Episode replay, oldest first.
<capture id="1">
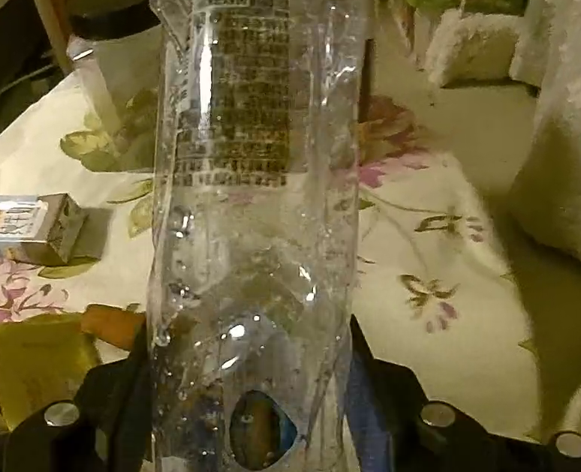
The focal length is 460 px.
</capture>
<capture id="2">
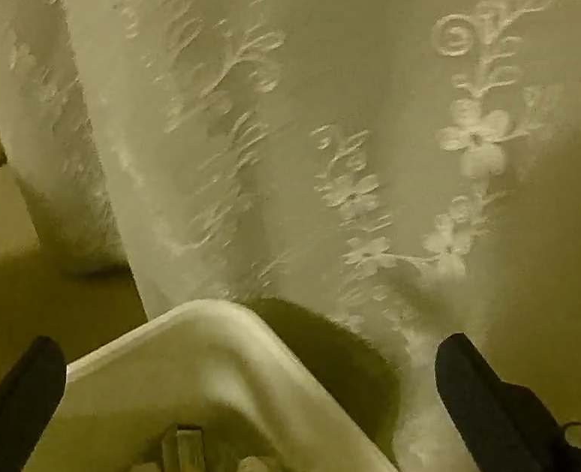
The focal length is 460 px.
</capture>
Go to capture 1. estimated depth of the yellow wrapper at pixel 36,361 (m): 0.25
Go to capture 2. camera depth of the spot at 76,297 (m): 0.61
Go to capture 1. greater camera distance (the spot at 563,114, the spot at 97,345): spot at 563,114
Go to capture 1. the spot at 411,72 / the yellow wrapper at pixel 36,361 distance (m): 0.86
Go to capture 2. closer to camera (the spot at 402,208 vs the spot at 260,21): spot at 260,21
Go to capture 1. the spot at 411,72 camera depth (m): 0.88
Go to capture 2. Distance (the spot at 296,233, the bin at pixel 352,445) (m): 0.14
